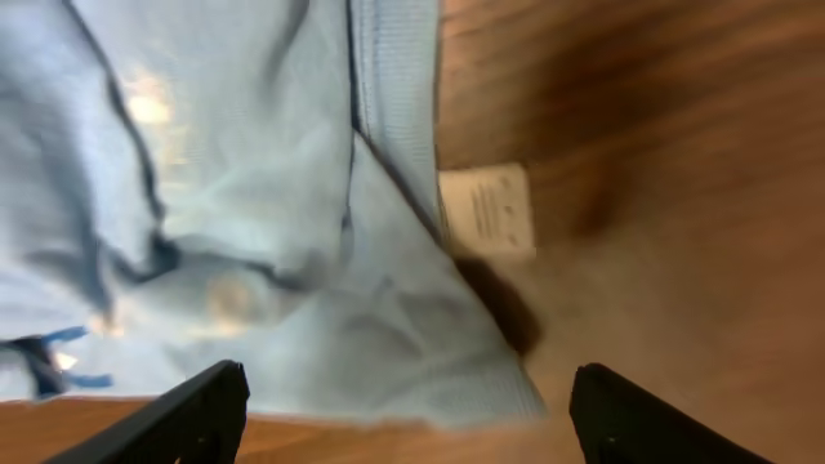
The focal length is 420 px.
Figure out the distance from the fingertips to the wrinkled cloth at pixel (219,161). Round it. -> It's 3 inches.
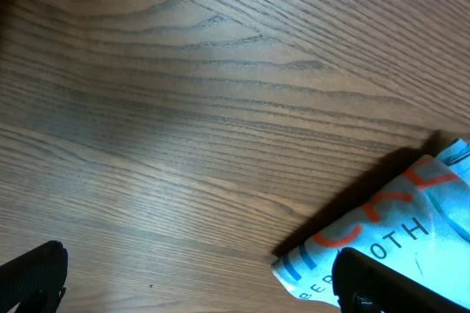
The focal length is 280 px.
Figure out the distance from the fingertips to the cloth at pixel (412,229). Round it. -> It's 9 inches.
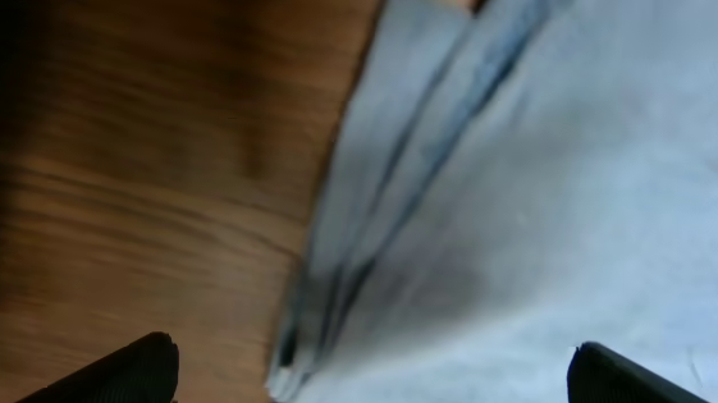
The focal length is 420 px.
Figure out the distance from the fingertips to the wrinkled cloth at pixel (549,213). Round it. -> It's 3 inches.
